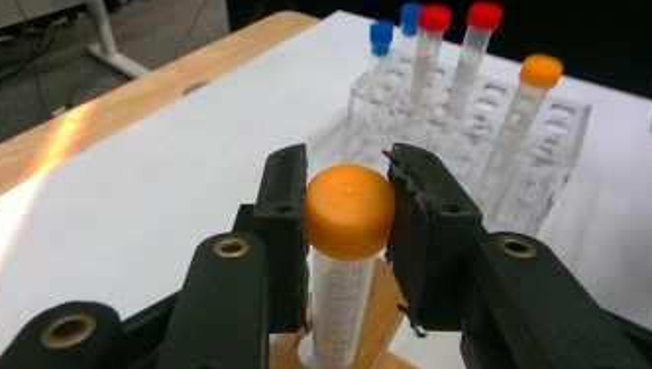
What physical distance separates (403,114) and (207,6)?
2154 millimetres

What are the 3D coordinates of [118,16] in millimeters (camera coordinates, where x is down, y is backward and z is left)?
(-829, -2023, 1024)

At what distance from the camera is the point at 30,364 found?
1.93 inches

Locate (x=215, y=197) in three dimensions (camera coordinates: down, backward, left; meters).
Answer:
(0.010, -0.322, 0.085)

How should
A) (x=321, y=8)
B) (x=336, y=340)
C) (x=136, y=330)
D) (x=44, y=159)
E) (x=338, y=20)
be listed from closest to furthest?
(x=136, y=330) < (x=336, y=340) < (x=44, y=159) < (x=338, y=20) < (x=321, y=8)

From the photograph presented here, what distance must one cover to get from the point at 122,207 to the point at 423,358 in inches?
9.00

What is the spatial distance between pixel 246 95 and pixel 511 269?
392 millimetres

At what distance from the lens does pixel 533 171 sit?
0.913 feet

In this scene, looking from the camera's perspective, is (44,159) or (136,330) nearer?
(136,330)

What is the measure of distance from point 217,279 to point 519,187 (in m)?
0.272

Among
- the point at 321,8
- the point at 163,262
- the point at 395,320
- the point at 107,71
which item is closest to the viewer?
the point at 395,320

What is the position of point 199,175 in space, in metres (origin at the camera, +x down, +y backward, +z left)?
(-0.007, -0.338, 0.102)

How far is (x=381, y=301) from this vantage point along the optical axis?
6.63 inches

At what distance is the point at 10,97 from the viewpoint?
4.892 ft

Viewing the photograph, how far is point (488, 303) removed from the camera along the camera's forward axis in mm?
68

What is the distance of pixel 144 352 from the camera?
65 millimetres

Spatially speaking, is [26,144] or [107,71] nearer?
[26,144]

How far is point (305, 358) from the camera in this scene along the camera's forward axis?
0.489 feet

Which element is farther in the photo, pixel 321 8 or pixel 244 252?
pixel 321 8

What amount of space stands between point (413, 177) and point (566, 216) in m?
0.289

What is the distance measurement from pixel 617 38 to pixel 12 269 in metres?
0.980

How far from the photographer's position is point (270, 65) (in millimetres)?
476

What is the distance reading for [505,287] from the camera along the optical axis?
0.205ft
